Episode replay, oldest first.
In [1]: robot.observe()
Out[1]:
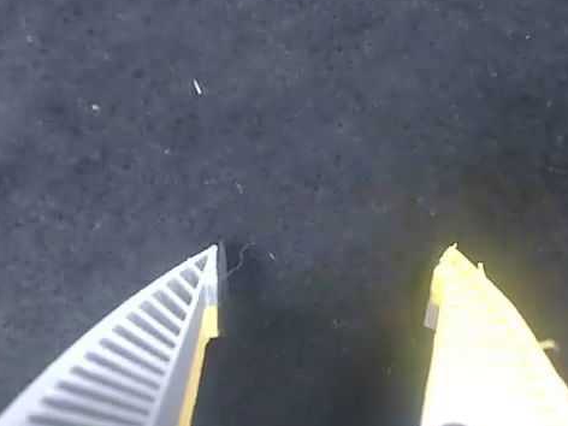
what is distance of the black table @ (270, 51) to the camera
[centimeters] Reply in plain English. Close to 12.4 cm.
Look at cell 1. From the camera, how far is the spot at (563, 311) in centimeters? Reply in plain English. About 14.1 cm from the camera.
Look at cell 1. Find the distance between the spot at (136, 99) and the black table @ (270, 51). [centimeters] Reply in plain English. Roughly 3.2 cm in a straight line.
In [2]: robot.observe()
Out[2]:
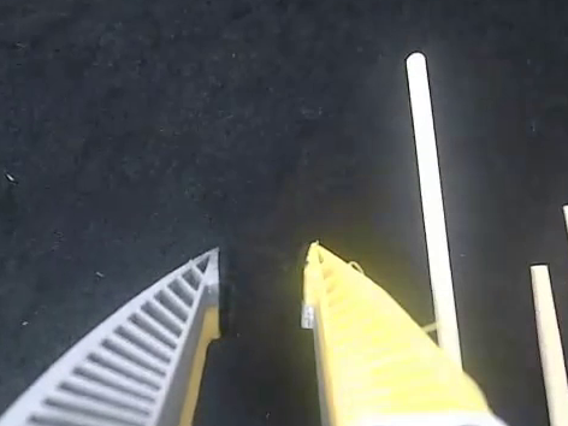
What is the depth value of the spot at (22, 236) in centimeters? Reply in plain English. Approximately 16.2 cm.
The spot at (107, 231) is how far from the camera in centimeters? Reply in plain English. It's about 16.4 cm away.
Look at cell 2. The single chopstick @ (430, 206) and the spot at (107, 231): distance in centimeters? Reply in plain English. About 10.0 cm apart.
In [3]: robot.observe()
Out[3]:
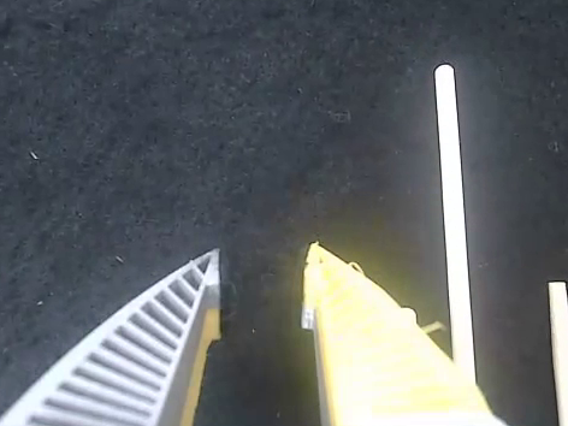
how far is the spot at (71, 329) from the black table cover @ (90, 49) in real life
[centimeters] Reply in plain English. Looks like 8.8 cm.
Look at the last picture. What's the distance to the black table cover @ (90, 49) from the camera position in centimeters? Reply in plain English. About 17.5 cm from the camera.
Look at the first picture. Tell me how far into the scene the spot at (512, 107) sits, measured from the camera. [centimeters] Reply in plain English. Close to 13.2 cm.
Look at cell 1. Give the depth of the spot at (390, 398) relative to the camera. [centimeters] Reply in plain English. 14.0 cm or so.
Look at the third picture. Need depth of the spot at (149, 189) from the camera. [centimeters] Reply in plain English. I'd estimate 16.6 cm.
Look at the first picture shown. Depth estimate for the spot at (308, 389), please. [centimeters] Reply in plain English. About 13.7 cm from the camera.
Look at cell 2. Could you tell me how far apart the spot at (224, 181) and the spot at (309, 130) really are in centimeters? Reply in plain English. Straight line: 3.3 cm.
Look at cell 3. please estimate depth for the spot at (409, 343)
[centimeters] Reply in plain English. Approximately 10.4 cm.
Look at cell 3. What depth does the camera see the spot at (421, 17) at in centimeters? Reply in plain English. Its depth is about 19.4 cm.
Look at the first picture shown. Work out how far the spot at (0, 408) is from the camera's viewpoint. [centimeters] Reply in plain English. That's 13.0 cm.
